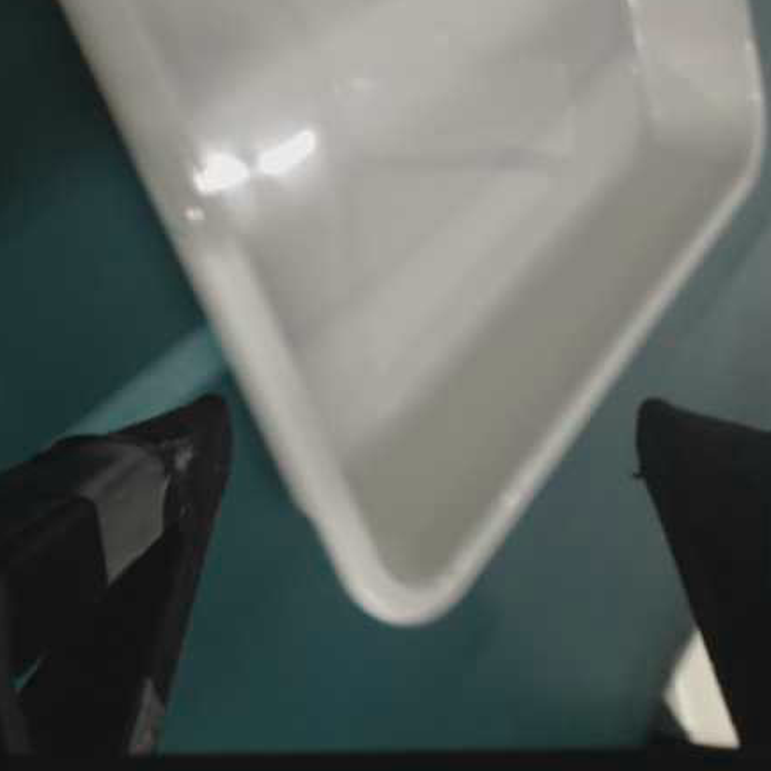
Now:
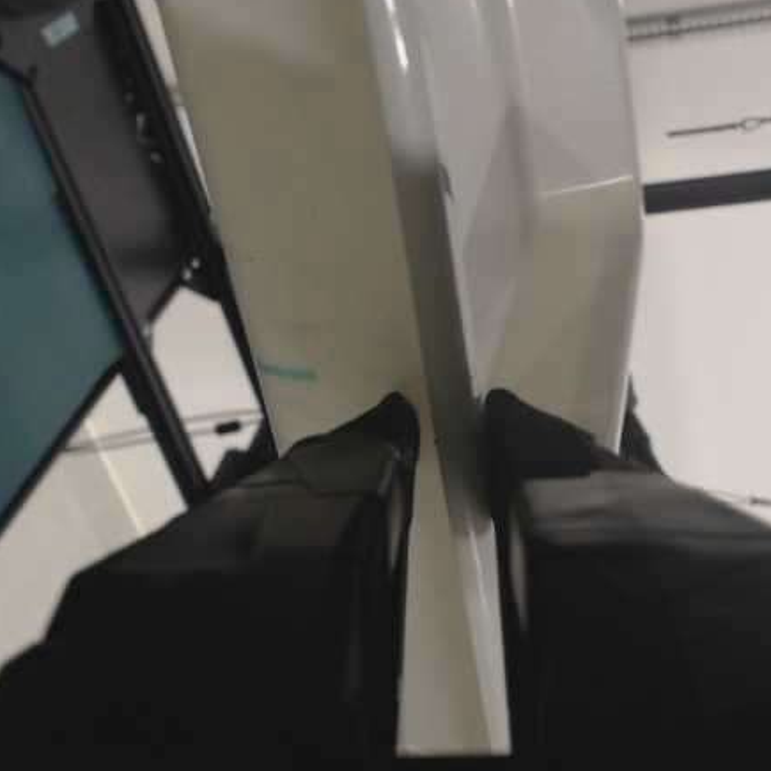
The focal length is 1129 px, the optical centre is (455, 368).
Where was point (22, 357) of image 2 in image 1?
out of view
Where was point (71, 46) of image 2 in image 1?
out of view
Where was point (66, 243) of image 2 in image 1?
out of view
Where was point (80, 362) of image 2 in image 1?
out of view
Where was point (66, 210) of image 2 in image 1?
out of view
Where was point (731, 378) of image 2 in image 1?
out of view
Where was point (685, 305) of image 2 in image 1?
out of view
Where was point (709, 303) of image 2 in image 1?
out of view
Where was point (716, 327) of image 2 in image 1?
out of view
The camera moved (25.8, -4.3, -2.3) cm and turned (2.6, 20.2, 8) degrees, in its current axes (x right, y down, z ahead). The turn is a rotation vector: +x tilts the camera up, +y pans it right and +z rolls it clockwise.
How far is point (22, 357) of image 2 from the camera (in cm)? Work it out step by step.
Same point in image 1: out of view, so can't triangulate
Depth ~ 75.0 cm
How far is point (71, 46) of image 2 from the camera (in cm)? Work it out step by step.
Same point in image 1: out of view, so can't triangulate
Depth ~ 81.0 cm
